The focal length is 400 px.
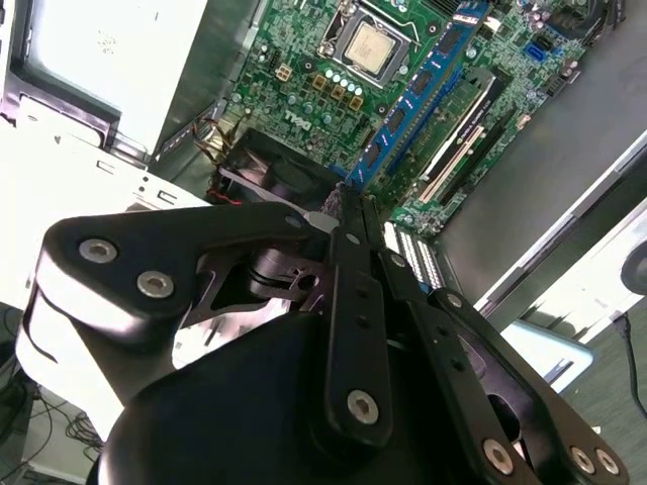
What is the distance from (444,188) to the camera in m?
0.391

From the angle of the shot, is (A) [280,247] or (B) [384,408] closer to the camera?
(B) [384,408]

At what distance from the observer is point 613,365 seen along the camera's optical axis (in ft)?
5.514

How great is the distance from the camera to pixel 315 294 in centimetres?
10.5

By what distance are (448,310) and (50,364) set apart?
9.7 centimetres

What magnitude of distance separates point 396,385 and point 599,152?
0.811 feet

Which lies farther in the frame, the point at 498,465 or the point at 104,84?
the point at 104,84

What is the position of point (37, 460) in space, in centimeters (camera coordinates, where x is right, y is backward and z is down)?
(-138.1, -192.4, 107.0)

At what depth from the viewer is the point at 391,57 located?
1.086ft

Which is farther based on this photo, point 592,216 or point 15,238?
point 15,238

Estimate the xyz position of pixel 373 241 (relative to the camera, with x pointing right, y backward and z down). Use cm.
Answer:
(1.7, -13.6, 0.1)

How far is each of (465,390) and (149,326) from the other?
0.197ft

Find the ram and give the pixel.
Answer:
(420, 96)

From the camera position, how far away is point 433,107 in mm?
347

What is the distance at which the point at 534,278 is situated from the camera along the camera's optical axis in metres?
0.256

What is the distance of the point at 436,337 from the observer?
0.090m

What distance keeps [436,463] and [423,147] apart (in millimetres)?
291

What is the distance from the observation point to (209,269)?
94 millimetres
